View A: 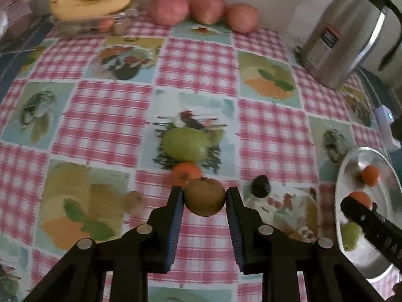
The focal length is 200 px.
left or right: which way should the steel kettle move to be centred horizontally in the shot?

left

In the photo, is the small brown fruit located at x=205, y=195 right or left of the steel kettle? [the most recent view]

left

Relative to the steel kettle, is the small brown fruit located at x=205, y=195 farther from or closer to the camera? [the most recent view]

closer

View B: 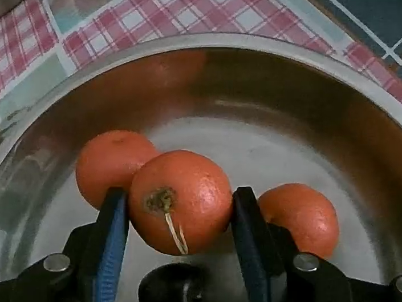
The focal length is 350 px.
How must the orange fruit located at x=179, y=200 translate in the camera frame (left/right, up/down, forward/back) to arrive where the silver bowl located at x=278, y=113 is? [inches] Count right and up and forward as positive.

(1.7, 1.0, 1.9)

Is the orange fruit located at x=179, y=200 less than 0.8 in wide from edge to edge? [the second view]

No

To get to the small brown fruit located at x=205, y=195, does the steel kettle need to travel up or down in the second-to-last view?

down

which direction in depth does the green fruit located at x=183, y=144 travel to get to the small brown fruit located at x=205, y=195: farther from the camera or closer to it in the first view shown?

closer

